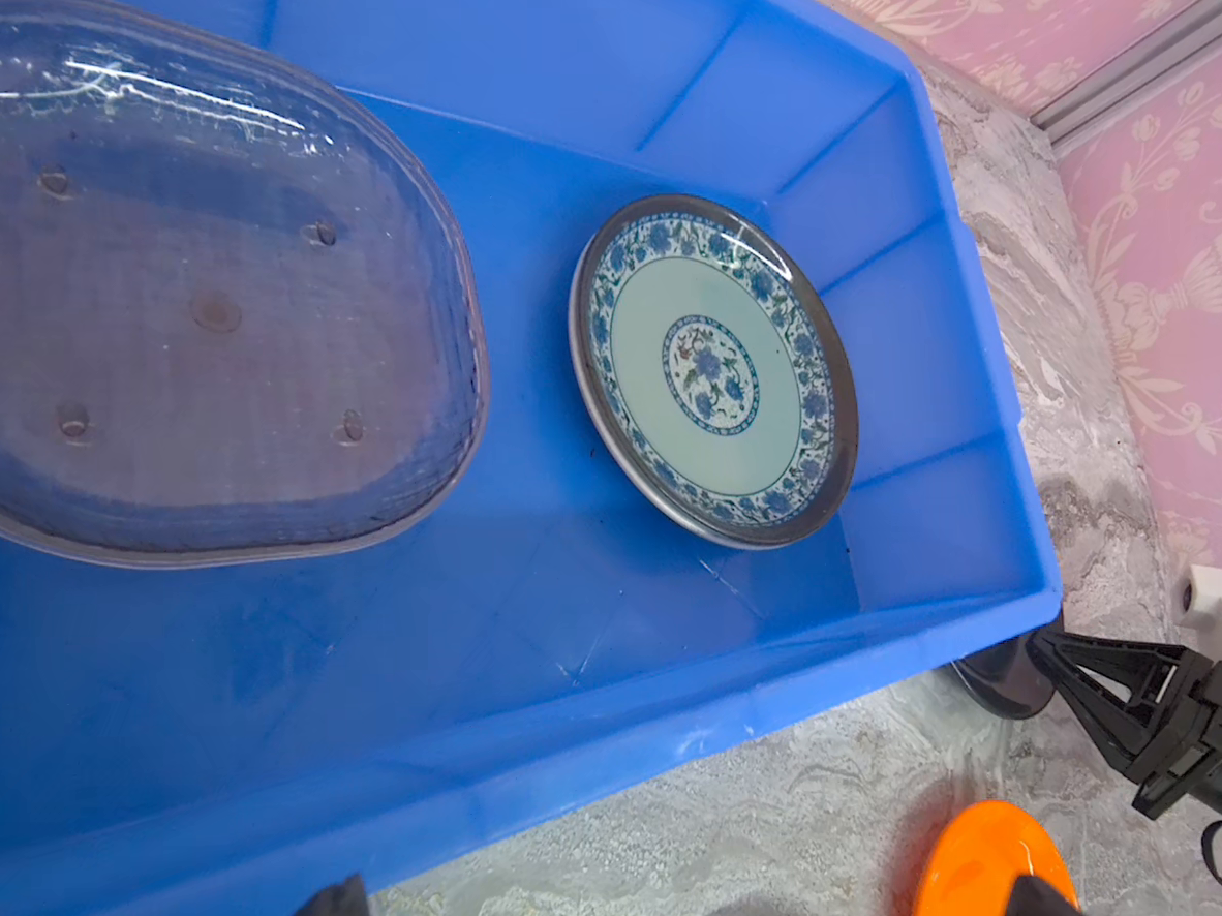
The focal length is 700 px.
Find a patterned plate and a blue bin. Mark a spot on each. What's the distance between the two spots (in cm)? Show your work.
Patterned plate: pixel (703, 337), depth ≈ 31.3 cm
Blue bin: pixel (41, 772), depth ≈ 16.4 cm
Offset across the image ≈ 20.7 cm
Depth offset = 31.3 − 16.4 = 14.9 cm
Distance = √(offset across the image² + depth offset²) = √(20.7² + 14.9²) = 25.5 cm
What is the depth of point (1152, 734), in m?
0.371
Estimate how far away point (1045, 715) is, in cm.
44.2
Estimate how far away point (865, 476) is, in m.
0.345
